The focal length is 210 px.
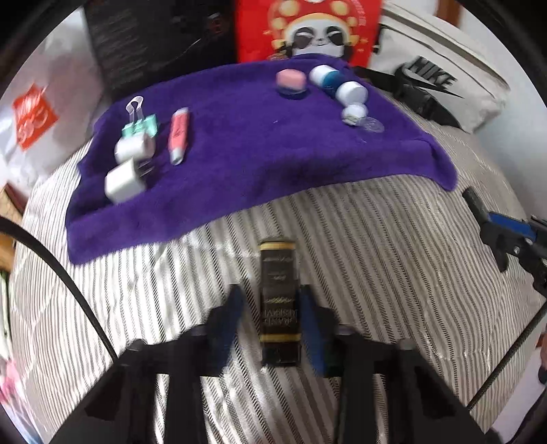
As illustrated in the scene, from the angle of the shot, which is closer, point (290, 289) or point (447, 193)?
point (290, 289)

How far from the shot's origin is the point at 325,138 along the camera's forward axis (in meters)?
0.181

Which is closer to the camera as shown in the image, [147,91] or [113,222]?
[113,222]

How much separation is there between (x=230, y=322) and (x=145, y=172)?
5.48 inches

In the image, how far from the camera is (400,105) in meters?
0.243

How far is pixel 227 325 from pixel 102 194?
0.156 m

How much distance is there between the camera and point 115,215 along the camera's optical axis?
0.364 feet

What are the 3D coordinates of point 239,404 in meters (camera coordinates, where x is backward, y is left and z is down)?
(-0.095, 0.018, 0.100)

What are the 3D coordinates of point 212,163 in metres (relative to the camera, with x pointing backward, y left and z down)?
(-0.165, 0.049, -0.062)

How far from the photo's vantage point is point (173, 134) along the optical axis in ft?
0.556

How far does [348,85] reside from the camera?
179mm

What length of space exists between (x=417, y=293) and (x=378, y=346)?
86mm

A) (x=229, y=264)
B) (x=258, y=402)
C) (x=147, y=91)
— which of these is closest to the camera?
(x=258, y=402)

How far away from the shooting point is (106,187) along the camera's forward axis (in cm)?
12.8

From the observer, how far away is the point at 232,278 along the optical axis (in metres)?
0.130

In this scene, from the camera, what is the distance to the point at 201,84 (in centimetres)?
20.9

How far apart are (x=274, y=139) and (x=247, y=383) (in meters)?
0.193
